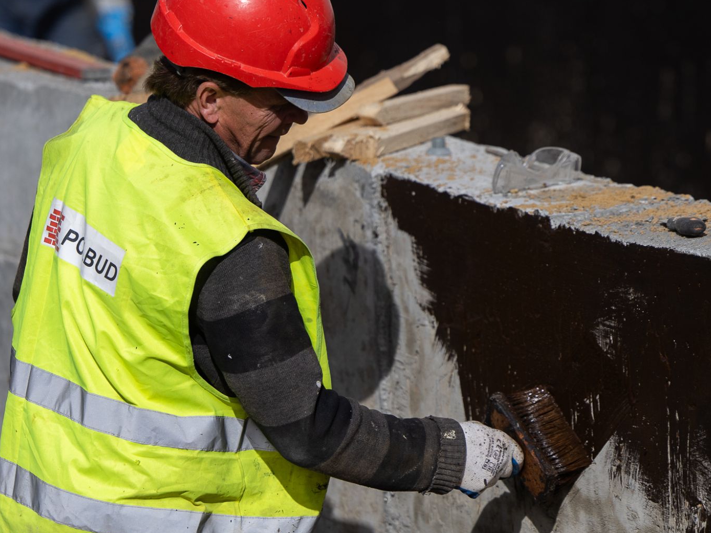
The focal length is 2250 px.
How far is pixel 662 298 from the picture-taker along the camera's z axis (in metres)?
4.46

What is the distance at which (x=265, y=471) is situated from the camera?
14.9 feet

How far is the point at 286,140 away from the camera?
229 inches

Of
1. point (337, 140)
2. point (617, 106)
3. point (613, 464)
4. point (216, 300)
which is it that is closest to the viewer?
point (216, 300)

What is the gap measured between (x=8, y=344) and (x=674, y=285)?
3.46 meters

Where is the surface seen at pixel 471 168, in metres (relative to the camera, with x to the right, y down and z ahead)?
(0.29, -0.24, 5.58)

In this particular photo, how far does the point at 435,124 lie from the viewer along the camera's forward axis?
6.06m

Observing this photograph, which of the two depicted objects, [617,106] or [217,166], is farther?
[617,106]

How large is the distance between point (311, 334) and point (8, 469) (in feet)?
2.46

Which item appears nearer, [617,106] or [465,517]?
[465,517]

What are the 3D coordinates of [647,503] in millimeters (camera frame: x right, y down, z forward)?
(612, 497, 4711)

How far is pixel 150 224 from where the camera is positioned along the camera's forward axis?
4.12 meters

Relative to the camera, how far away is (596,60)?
13.3 metres

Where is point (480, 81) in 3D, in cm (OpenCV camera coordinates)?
(79, -117, 1427)

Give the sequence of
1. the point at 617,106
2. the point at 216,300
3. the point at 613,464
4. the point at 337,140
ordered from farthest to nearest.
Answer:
the point at 617,106, the point at 337,140, the point at 613,464, the point at 216,300

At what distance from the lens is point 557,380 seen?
16.1ft

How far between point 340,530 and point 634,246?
1946 mm

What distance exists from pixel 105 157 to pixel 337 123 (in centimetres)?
166

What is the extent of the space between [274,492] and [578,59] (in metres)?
9.18

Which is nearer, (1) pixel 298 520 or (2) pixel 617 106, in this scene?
(1) pixel 298 520

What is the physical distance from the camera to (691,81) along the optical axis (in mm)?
12658

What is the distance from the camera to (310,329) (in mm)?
4379

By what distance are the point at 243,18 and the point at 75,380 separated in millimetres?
780
